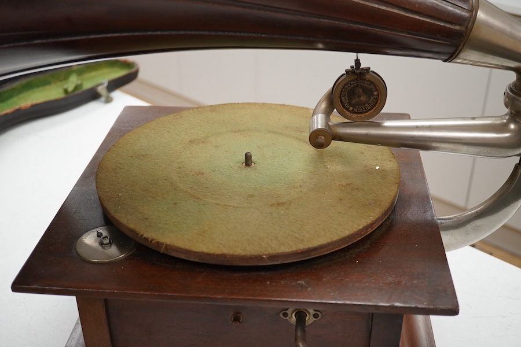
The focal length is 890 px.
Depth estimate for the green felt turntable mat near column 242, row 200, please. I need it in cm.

Along the camera's viewing axis, the green felt turntable mat near column 242, row 200 is 70.5 cm out.

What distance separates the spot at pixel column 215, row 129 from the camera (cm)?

The range from the camera to the spot at pixel column 215, row 129 is 82.7 cm.

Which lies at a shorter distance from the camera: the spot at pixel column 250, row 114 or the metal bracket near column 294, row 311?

Of the spot at pixel column 250, row 114 and the metal bracket near column 294, row 311, the shallower in depth is the metal bracket near column 294, row 311.

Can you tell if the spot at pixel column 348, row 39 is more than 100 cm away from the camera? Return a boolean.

false

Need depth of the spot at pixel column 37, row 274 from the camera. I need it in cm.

In this image, the depth of the spot at pixel column 37, row 274 is roughly 64.9 cm.

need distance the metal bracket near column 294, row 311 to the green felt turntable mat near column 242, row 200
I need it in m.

A straight line from the metal bracket near column 294, row 311 to the green felt turntable mat near column 242, row 200 would be 0.099 m long.

